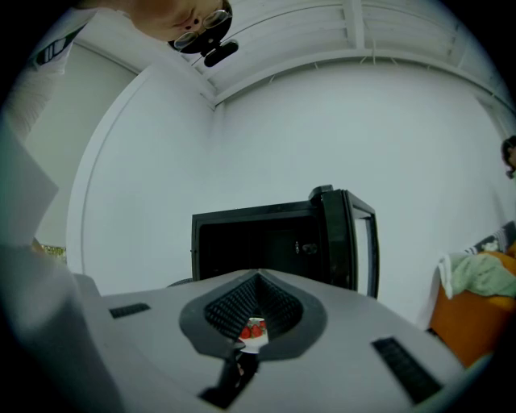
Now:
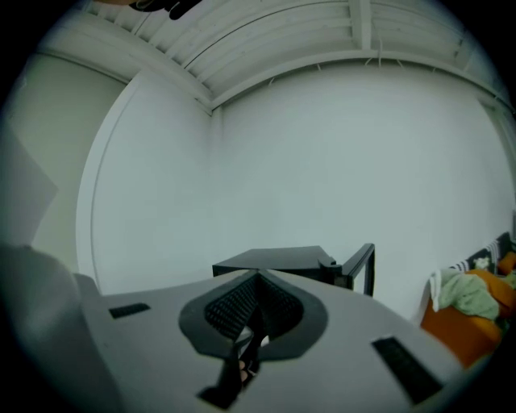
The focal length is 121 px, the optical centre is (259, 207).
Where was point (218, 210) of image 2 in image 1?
[214, 196]
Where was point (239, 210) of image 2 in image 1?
[235, 194]
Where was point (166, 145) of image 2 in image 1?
[169, 131]
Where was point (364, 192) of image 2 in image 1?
[360, 172]
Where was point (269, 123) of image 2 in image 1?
[268, 115]
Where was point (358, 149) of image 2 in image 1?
[352, 134]
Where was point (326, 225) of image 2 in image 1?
hidden
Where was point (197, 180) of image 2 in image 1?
[196, 166]
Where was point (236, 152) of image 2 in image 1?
[235, 142]
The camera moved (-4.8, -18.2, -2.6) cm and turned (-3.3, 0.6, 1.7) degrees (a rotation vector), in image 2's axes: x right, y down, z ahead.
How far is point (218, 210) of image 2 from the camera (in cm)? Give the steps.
Match in image 1: (214, 196)
Lens distortion: small
Corrected for the turn = (214, 196) rotated by (3.3, -0.6, -1.7) degrees = (212, 190)
Parallax in y = 190 - 210 = -20 px
Pixels from centre = 190 - 207 = -17 px
Depth = (focal length * move down - pixels from centre * move ahead) / parallax = (121 * (-18.2) - (-17) * (-2.6)) / (-20) = (-2202.2 - 44.2) / (-20) = -2246.4 / (-20) = 112.3 cm
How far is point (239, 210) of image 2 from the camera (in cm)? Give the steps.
Match in image 1: (235, 194)
Lens distortion: small
Corrected for the turn = (235, 194) rotated by (3.3, -0.6, -1.7) degrees = (233, 188)
Parallax in y = 188 - 210 = -22 px
Pixels from centre = 188 - 207 = -19 px
Depth = (focal length * move down - pixels from centre * move ahead) / parallax = (121 * (-18.2) - (-19) * (-2.6)) / (-22) = (-2202.2 - 49.4) / (-22) = -2251.6 / (-22) = 102.3 cm
